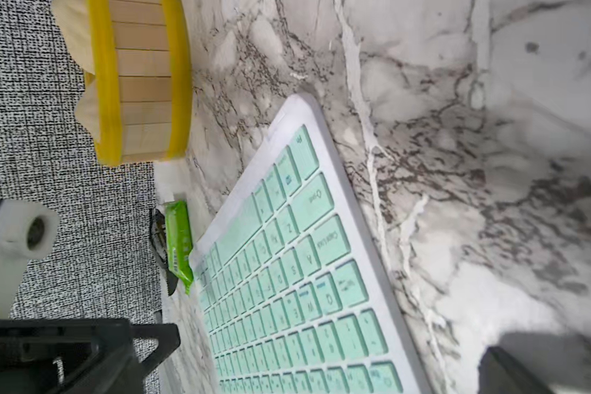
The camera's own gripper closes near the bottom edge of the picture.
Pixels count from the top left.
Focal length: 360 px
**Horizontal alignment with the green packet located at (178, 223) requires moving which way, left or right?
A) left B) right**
A)

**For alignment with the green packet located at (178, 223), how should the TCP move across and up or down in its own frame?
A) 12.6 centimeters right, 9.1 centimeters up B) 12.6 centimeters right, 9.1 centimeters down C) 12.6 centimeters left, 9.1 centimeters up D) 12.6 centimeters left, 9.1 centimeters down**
D)

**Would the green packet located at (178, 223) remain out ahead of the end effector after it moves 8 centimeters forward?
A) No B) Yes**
B)

